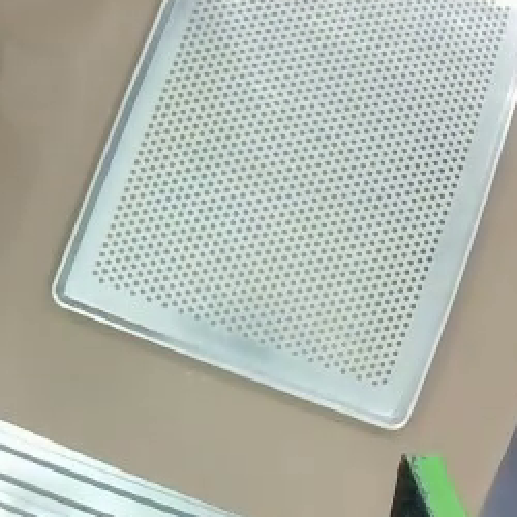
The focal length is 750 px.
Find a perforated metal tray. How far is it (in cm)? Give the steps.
Position in the image: (276, 230)
Edge pixels: (133, 79), (481, 211)
Size in the image = sqrt((481 - 133)^2 + (211 - 79)^2) = 372 px
Real size ≈ 30.8 cm
Depth = focal length * real size / size in the image = 750 * 30.8 / 372 = 62.1 cm
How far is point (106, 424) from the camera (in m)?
0.60
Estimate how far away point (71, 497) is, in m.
0.74
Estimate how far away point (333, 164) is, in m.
0.60
